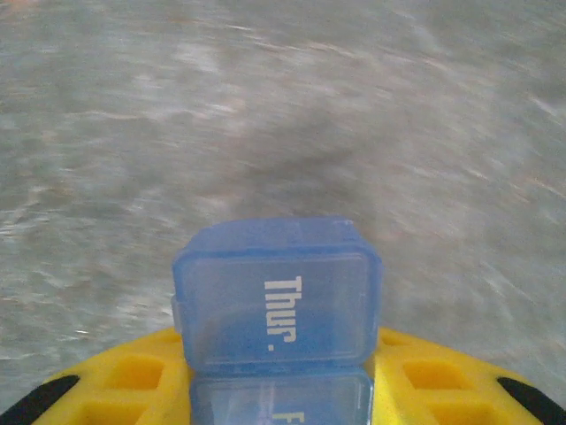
Query: I want to know how far the spot at 141,192 is from the camera.
Result: About 135 millimeters
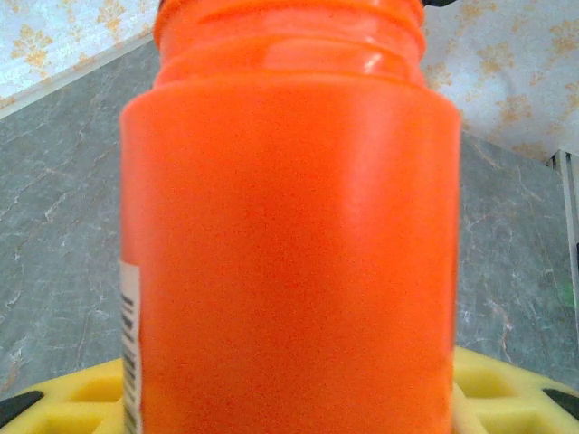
Query: I want to know how far the spot at 504,101 is from the camera.
Result: About 596 millimeters
